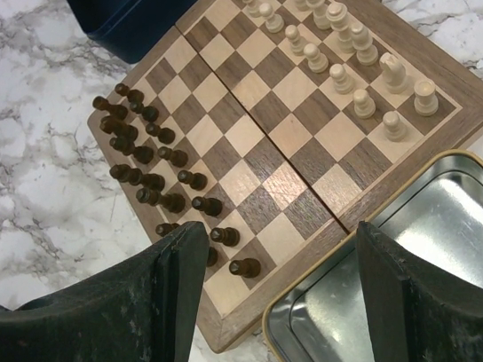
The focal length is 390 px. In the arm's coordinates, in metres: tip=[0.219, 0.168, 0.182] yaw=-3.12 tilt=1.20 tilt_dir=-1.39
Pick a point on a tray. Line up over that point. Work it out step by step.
Tray: pixel (456, 216)
Spot straight below the gripper: (369, 264)
Offset right in the image ≈ 0.067 m
Offset up in the image ≈ 0.031 m
Image right, in the arm's axes = (cos(yaw), sin(yaw)) = (cos(-3.12), sin(-3.12)) = (-1.000, -0.022)
Image up, in the arm's axes = (-sin(yaw), cos(yaw)) = (0.022, -1.000)
Move = offset right * image right + offset up * image up = 0.067 * (-1.000, -0.022) + 0.031 * (0.022, -1.000) = (-0.066, -0.032) m
New position = tip + move = (0.219, 0.168) + (-0.066, -0.032) = (0.153, 0.136) m
Distance to move = sqrt((-0.066)^2 + (-0.032)^2) = 0.073 m
Lined up before moving (within 0.02 m)? 0.073 >= 0.02, so no
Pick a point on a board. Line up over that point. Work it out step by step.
Board: pixel (273, 137)
Spot straight below the gripper: (369, 264)
Offset right in the image ≈ -0.068 m
Offset up in the image ≈ 0.104 m
Image right, in the arm's axes = (cos(yaw), sin(yaw)) = (cos(-3.12), sin(-3.12)) = (-1.000, -0.022)
Image up, in the arm's axes = (-sin(yaw), cos(yaw)) = (0.022, -1.000)
Move = offset right * image right + offset up * image up = -0.068 * (-1.000, -0.022) + 0.104 * (0.022, -1.000) = (0.070, -0.103) m
New position = tip + move = (0.219, 0.168) + (0.070, -0.103) = (0.289, 0.065) m
Distance to move = sqrt(0.070^2 + (-0.103)^2) = 0.125 m
Lined up before moving (within 0.02 m)? 0.125 >= 0.02, so no
